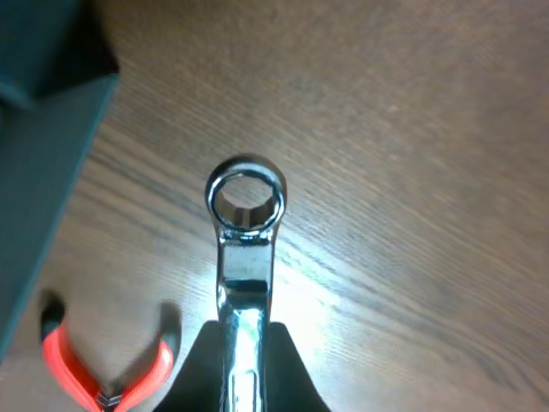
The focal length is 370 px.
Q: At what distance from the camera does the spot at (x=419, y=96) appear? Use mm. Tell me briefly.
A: From the lens, the spot at (x=419, y=96) is about 163 mm away.
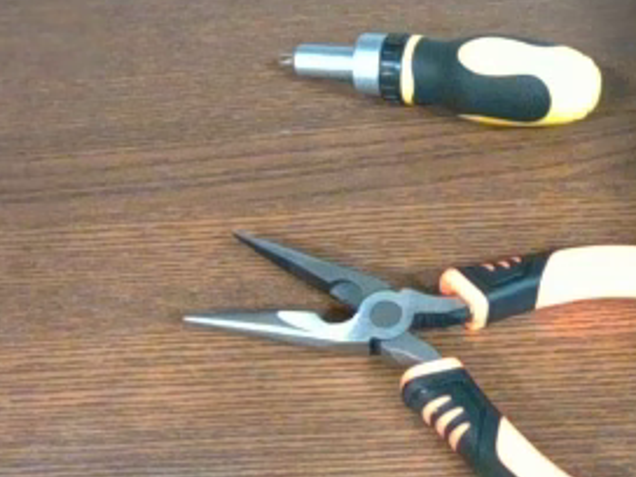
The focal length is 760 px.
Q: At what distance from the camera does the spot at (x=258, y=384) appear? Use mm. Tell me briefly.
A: From the lens, the spot at (x=258, y=384) is about 224 mm away.
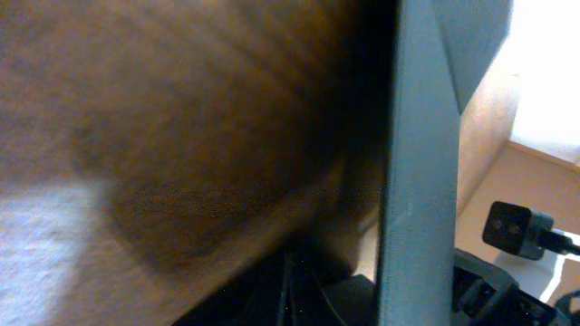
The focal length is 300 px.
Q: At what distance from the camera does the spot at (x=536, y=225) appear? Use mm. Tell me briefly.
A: From the lens, the spot at (x=536, y=225) is about 240 mm away.
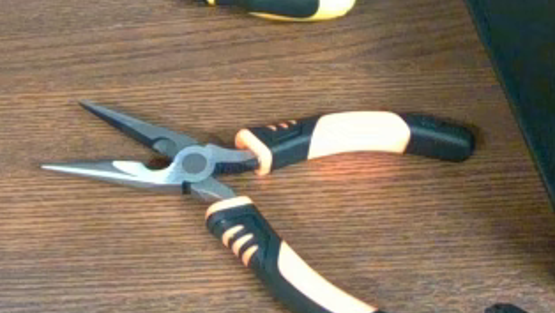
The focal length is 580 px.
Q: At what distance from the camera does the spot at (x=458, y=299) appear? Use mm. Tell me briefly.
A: From the lens, the spot at (x=458, y=299) is about 211 mm away.
